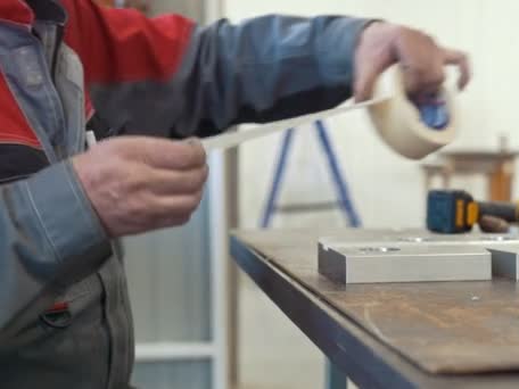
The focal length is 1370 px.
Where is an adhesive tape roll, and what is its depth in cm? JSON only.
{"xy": [409, 118], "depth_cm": 120.1}
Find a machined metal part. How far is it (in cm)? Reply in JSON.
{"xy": [477, 257], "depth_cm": 106.7}
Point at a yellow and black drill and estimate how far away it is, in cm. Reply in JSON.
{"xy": [518, 213], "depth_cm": 145.2}
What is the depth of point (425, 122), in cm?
123.4
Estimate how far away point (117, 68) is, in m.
1.329
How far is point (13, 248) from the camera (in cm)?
92.6
